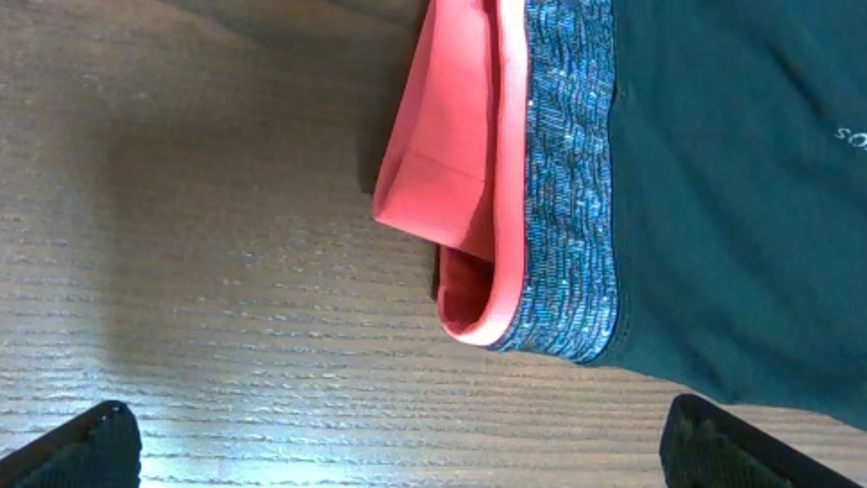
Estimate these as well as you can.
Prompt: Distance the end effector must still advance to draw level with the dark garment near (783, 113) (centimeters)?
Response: Around 15.6 centimeters.

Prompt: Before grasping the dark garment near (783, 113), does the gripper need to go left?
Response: No.

